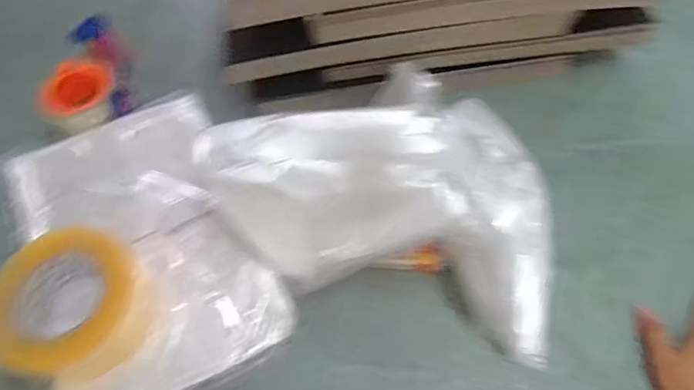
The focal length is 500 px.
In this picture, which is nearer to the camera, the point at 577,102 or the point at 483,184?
the point at 483,184

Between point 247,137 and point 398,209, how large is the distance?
158 millimetres

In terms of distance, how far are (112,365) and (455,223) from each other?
1.090ft

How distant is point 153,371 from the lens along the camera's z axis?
45.6 centimetres

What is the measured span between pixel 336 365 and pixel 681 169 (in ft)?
1.413

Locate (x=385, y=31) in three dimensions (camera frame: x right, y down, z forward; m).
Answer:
(0.041, -0.174, 0.531)

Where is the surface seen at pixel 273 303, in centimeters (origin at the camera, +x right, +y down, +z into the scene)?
(-7.1, 10.4, 48.1)

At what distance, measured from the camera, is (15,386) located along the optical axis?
448 mm

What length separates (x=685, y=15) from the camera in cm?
68.3

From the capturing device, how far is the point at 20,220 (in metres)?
0.540

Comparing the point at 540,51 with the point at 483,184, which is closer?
the point at 483,184

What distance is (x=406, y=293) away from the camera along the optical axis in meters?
0.484

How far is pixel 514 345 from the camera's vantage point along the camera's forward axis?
450 millimetres

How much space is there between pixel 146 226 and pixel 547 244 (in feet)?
1.332

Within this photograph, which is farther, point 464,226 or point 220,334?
point 220,334

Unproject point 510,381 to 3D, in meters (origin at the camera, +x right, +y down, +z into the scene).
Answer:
(0.144, 0.165, 0.443)

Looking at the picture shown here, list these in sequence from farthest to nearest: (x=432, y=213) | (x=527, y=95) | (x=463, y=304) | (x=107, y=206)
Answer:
(x=527, y=95), (x=107, y=206), (x=463, y=304), (x=432, y=213)

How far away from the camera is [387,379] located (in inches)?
17.98

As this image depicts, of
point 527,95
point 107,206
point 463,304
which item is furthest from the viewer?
point 527,95

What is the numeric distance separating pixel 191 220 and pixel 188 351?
13.7cm

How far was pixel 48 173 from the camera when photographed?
0.548 meters

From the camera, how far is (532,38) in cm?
55.0

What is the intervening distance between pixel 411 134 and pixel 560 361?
243 mm
